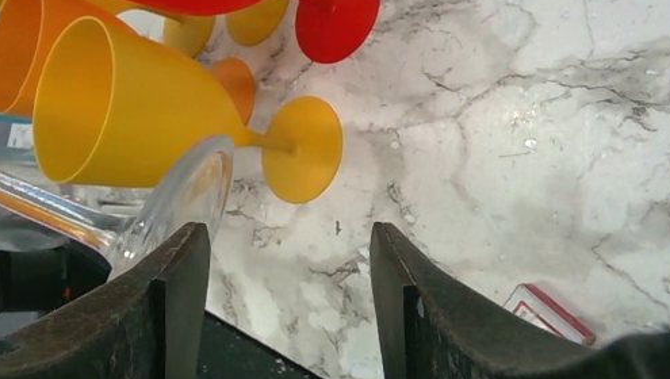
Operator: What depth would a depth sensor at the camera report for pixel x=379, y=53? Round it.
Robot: 0.37 meters
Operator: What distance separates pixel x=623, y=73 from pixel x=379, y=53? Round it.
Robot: 0.15 meters
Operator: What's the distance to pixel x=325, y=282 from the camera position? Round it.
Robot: 0.38 meters
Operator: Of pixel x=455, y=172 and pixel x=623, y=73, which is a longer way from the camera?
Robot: pixel x=455, y=172
